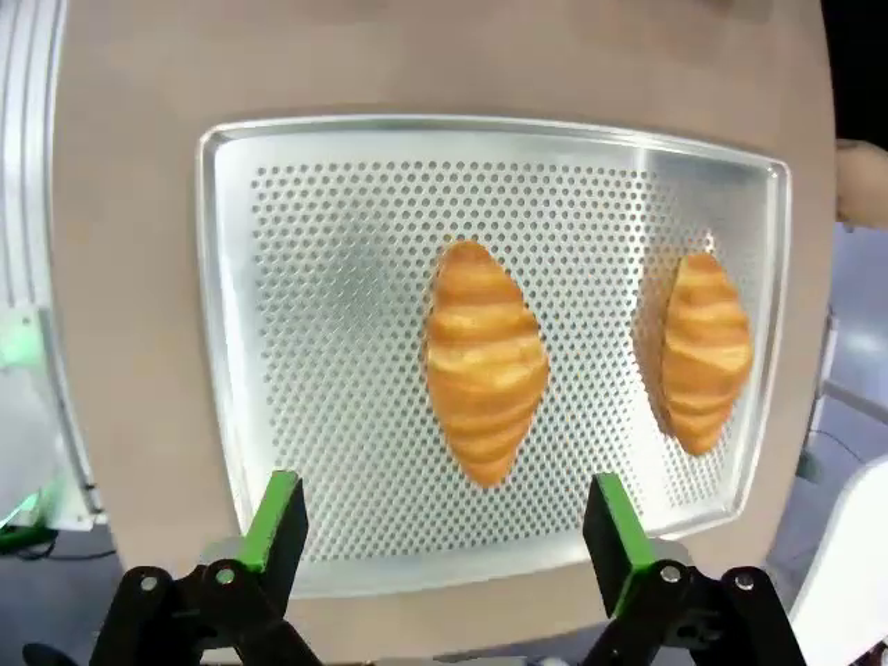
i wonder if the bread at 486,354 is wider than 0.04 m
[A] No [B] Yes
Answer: [B] Yes
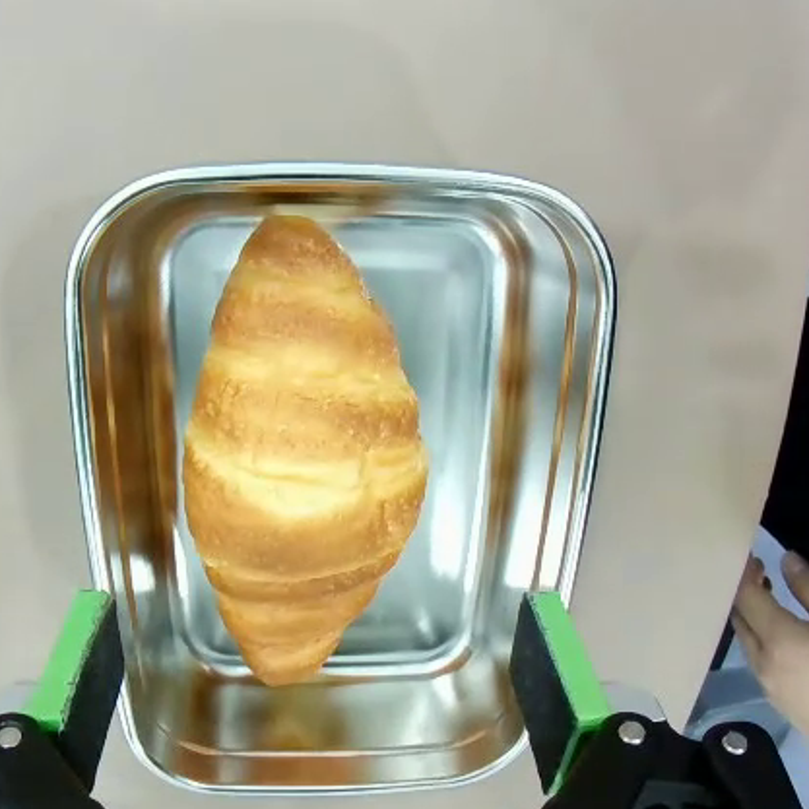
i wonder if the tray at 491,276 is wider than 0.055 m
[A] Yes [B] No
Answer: [A] Yes
